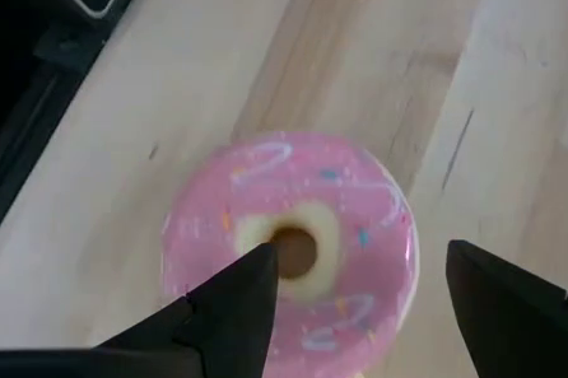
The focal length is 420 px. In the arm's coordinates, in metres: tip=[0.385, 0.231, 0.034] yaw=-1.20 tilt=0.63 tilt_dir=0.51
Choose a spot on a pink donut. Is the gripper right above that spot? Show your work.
Pink donut: at (297, 178)
Spot straight below the gripper: (374, 269)
Error right in the image ≈ -0.023 m
Error up in the image ≈ 0.027 m
Image right, in the arm's axes = (cos(yaw), sin(yaw)) = (cos(-1.20), sin(-1.20)) = (0.362, -0.932)
Image up, in the arm's axes = (-sin(yaw), cos(yaw)) = (0.932, 0.362)
Move = error right · image right + error up · image up = -0.023 · (0.362, -0.932) + 0.027 · (0.932, 0.362) = (0.017, 0.031) m
New position = tip + move = (0.385, 0.231) + (0.017, 0.031) = (0.402, 0.262) m
Length of the move = √(0.017² + 0.031²) = 0.035 m
Lined up (within 0.02 m)? 0.035 ≥ 0.02, so no
